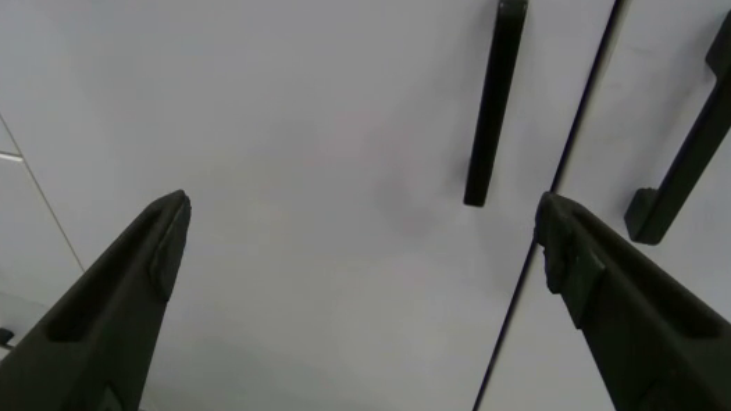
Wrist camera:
1. In terms of depth, which comes first from the camera: the surface at 214,136 or the surface at 198,364?
The surface at 214,136 is closest.
2. Can you tell how far the surface at 470,88 is from the camera? Answer in centimeters.
The surface at 470,88 sits about 22.7 cm away.
3. I'm trying to tell which is farther from the camera, the surface at 448,390 or the surface at 278,28.
That would be the surface at 448,390.
4. What's the depth of the surface at 57,143 in this frame? Answer in centimeters.
Roughly 33.2 cm.
